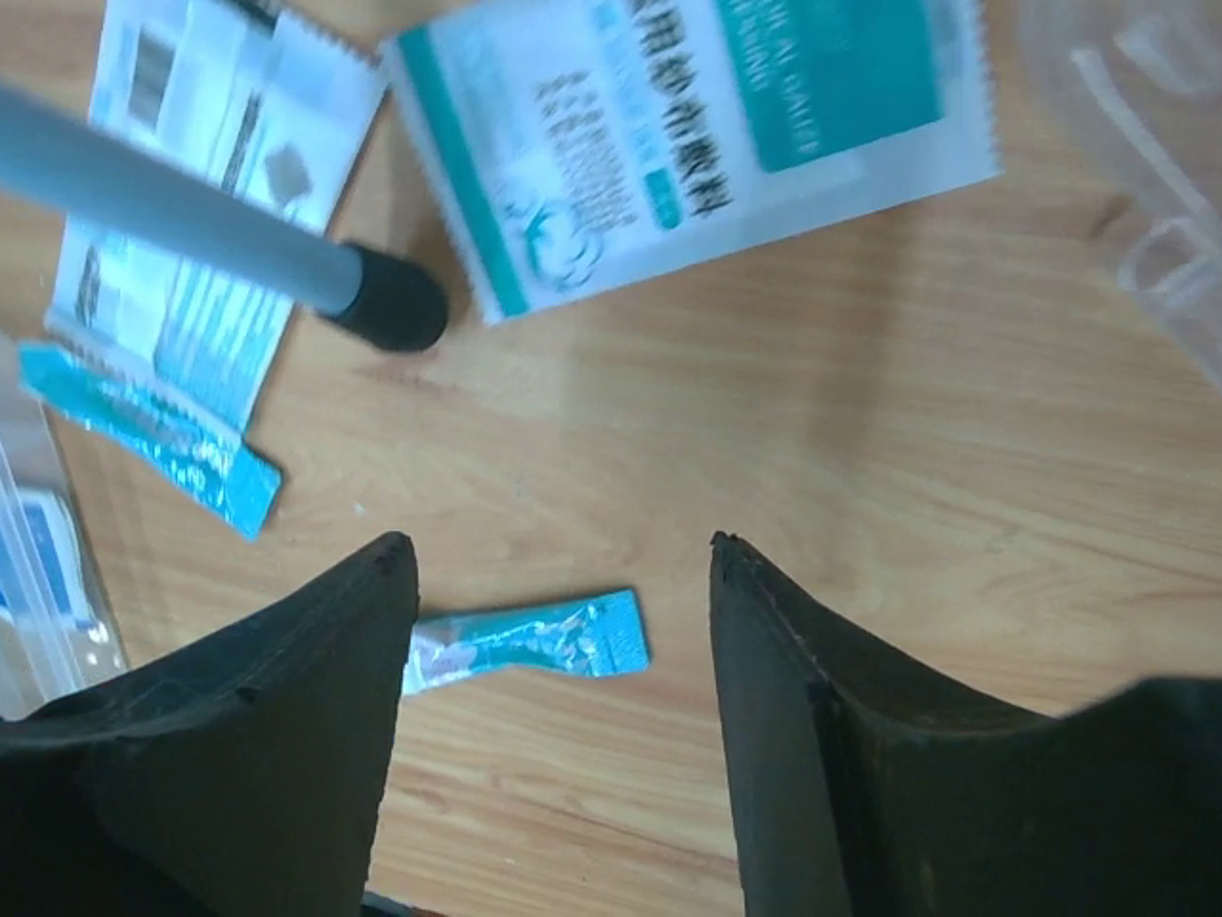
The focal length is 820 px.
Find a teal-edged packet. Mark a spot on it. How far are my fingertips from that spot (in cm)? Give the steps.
Where the fingertips would meet: pixel (552, 553), depth: about 14.9 cm
Teal-edged packet: pixel (174, 434), depth: about 21.3 cm
Forward = object depth - fingertip depth = 21.3 - 14.9 = 6.4 cm
Right of the fingertips: about -10.2 cm
Down from the fingertips: about -2.3 cm
Straight-line distance = sqrt(forward^2 + right^2 + down^2) = sqrt(6.4^2 + (-10.2)^2 + (-2.3)^2) = 12.3 cm
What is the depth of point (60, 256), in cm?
20.3
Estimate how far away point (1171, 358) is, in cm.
14.9
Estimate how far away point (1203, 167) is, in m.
0.135
